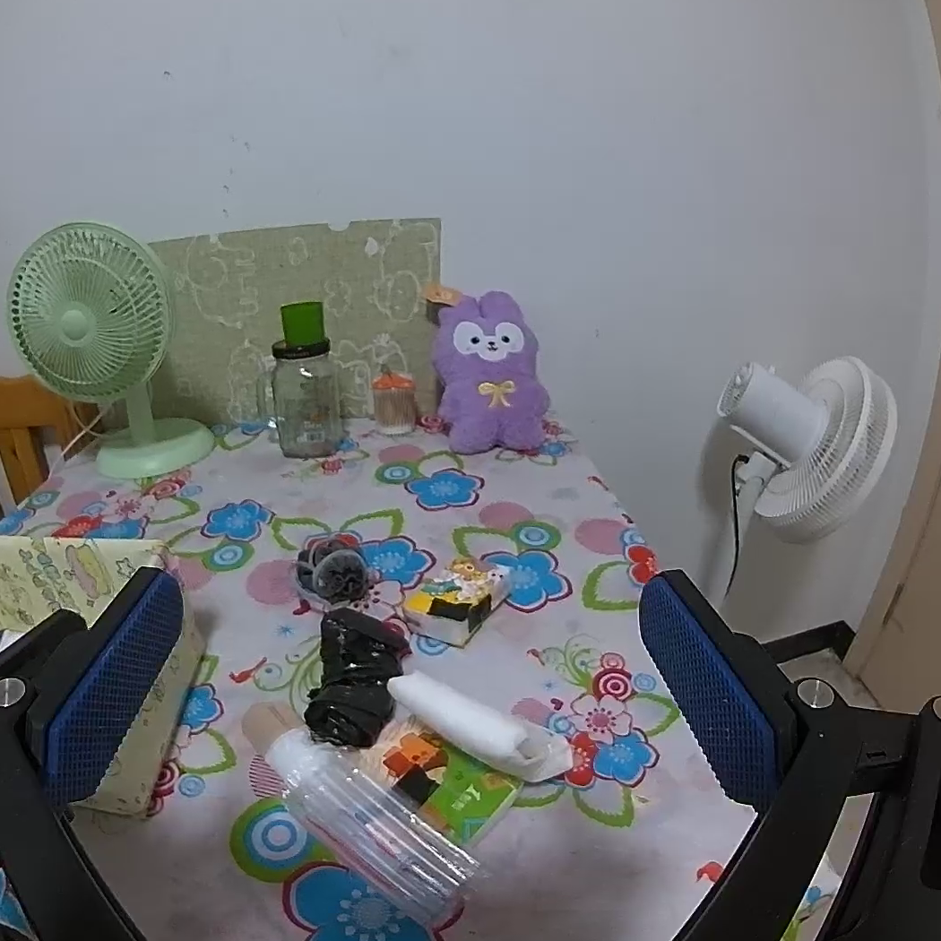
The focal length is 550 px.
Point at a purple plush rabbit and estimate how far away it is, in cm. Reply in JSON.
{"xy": [486, 349], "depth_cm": 68.3}
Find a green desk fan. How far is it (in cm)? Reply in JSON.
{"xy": [88, 314], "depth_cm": 52.6}
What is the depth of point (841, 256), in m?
0.729
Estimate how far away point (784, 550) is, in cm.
93.6
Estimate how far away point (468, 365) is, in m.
0.680
